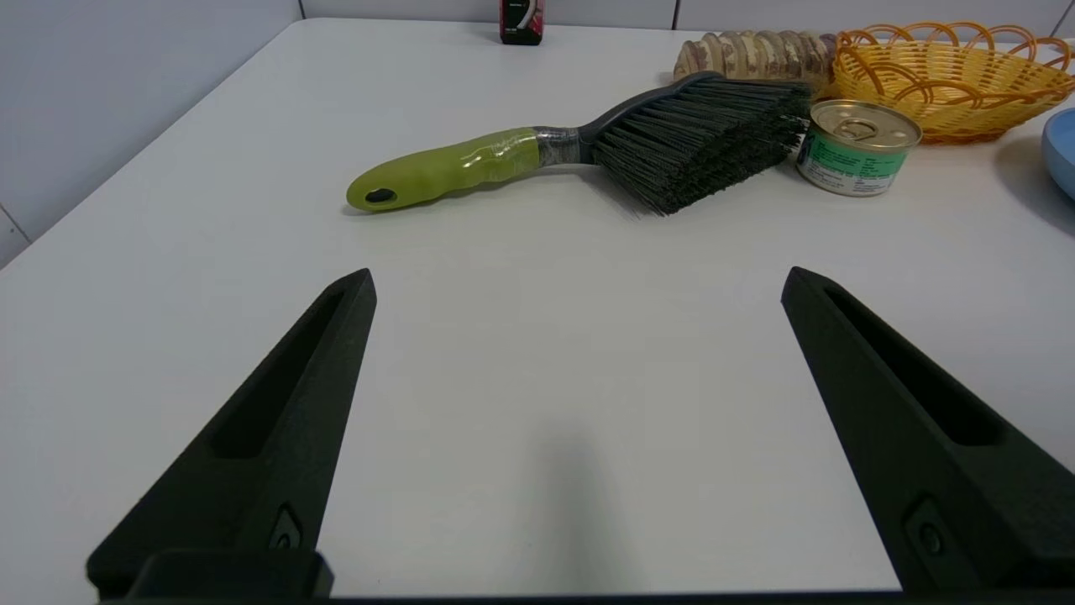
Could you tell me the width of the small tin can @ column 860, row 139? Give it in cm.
Approximately 5.8cm
